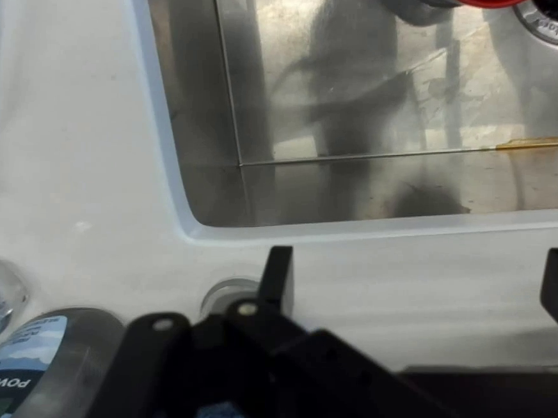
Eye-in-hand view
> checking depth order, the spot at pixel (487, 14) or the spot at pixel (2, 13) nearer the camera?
the spot at pixel (2, 13)
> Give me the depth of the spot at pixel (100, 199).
254 mm
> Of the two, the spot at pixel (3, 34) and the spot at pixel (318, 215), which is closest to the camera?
the spot at pixel (3, 34)
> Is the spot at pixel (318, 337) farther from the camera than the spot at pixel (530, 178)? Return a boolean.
false
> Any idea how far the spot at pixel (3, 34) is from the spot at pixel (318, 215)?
183 mm
